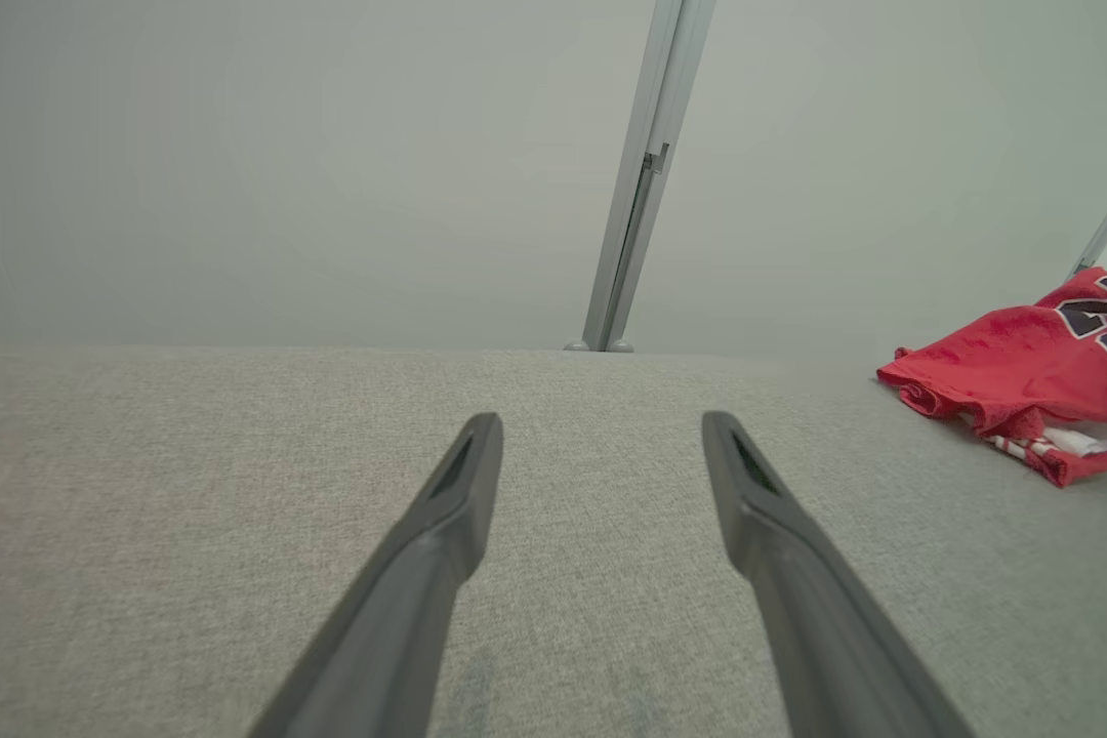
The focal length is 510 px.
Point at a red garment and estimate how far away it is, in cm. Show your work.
Position in the image: (1043, 362)
Endpoints: (1020, 306), (1091, 473)
Size in the image = √((1091 - 1020)² + (473 - 306)²) = 181 px
Physical size ≈ 13.5 cm
Depth = focal length · physical size / size in the image = 510 · 13.5 / 181 = 38.0 cm
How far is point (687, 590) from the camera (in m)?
0.18
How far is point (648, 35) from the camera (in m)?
0.53
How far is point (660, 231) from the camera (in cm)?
65.9
